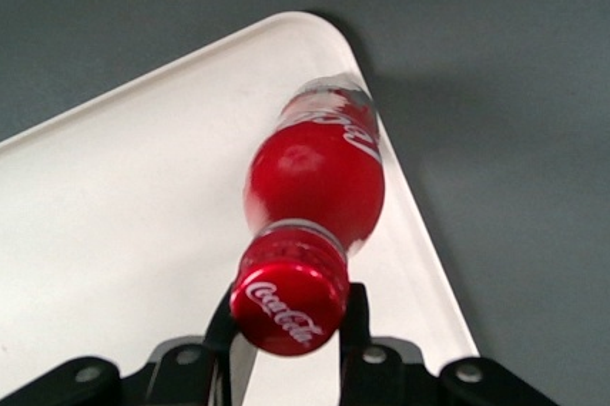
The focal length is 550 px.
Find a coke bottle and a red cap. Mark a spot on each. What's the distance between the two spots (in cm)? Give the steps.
Coke bottle: at (314, 171), depth ~ 17.4 cm
Red cap: at (287, 308), depth ~ 12.7 cm
Offset in the image plane ~ 2.8 cm
Depth offset = 17.4 - 12.7 = 4.7 cm
Total distance = sqrt(offset in the image plane**2 + depth offset**2) = sqrt(2.8**2 + 4.7**2) = 5.5 cm
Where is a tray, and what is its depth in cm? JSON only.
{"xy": [59, 254], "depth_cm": 35.6}
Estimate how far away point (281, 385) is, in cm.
35.3
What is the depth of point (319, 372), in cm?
34.7
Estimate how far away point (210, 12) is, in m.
0.32
